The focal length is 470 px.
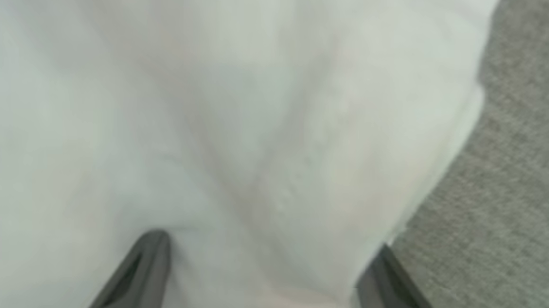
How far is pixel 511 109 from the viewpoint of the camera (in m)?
0.086

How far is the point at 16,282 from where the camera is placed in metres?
0.093

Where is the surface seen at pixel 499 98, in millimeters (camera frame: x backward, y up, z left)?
(-86, 9, -40)

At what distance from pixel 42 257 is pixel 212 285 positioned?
36 millimetres

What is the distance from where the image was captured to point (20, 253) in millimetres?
92

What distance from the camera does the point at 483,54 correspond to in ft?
0.282

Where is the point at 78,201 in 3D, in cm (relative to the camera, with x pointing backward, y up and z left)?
(-9.1, -1.0, 4.0)

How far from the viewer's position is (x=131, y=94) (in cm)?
9.2

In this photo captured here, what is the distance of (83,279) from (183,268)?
0.072ft

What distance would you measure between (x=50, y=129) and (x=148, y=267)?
0.034m

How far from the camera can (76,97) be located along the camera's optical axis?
0.091 metres

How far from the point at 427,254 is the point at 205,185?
4.5cm

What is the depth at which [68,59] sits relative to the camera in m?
0.092

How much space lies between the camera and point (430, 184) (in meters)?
0.087

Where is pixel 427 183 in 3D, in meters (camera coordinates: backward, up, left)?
(-0.087, -0.006, -0.028)

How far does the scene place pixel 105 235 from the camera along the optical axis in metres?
0.093
